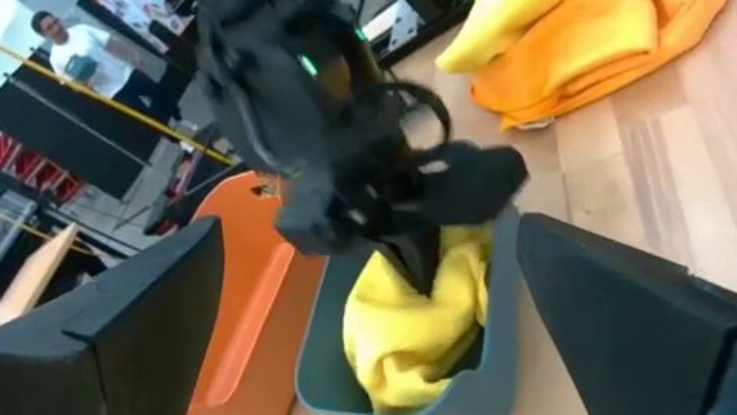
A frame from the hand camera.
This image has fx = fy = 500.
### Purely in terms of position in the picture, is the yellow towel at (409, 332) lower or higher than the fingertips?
lower

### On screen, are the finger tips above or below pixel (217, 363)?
above

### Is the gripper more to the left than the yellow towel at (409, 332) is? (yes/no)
yes

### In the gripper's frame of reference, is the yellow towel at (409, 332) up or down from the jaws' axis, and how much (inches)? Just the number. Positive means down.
6.7

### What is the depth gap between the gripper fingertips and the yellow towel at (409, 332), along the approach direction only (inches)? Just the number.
6.9

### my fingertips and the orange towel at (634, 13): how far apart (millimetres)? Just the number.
400

